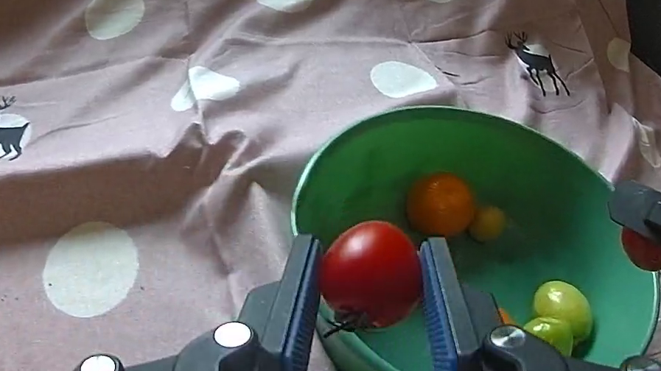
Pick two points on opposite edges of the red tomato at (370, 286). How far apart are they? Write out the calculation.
Physical size ~ 2.9 cm
Edges: (367, 221), (372, 327)
Apparent size = sqrt((372 - 367)**2 + (327 - 221)**2) = 106 px
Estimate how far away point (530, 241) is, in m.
0.30
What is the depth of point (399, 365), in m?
0.23
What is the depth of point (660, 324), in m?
0.27
